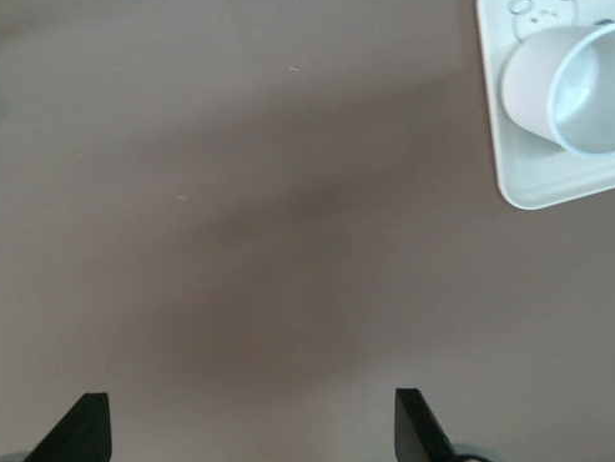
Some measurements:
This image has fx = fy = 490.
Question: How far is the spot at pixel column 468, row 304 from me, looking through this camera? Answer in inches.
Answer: 19.7 inches

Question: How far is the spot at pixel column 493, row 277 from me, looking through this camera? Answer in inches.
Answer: 19.3 inches

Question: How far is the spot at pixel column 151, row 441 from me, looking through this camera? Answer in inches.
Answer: 20.8 inches

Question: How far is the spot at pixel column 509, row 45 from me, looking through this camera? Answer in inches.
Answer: 15.8 inches

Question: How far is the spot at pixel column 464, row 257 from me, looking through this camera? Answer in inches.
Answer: 18.8 inches

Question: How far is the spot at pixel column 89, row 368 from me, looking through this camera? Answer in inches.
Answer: 19.0 inches

